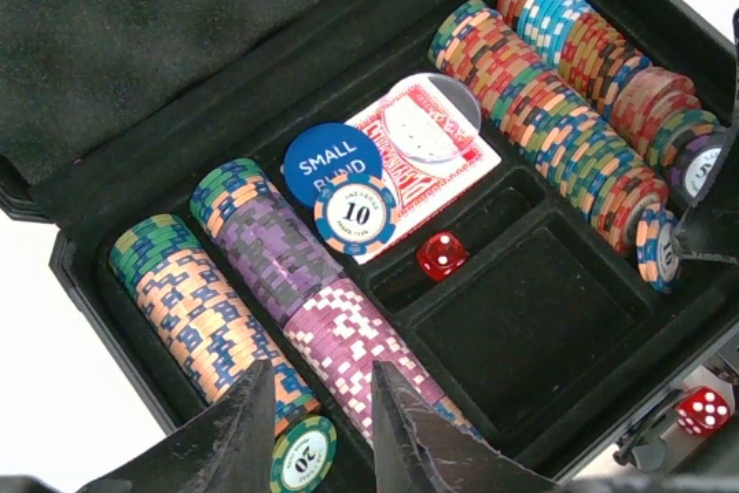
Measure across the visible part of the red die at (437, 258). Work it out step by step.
Real size ≈ 2.1 cm
Endpoints: (423, 269), (459, 242)
Size in the image = √((459 − 423)² + (269 − 242)²) = 45 px
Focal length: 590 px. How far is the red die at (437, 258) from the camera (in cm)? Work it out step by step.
Distance from the camera = focal length × real size / size in the image = 590 × 2.1 / 45 = 27.5 cm
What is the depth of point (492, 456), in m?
0.087
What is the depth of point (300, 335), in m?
0.256
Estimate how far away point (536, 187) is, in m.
0.293
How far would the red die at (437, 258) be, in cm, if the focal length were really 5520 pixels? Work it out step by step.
Distance from the camera = focal length × real size / size in the image = 5520 × 2.1 / 45 = 257.6 cm
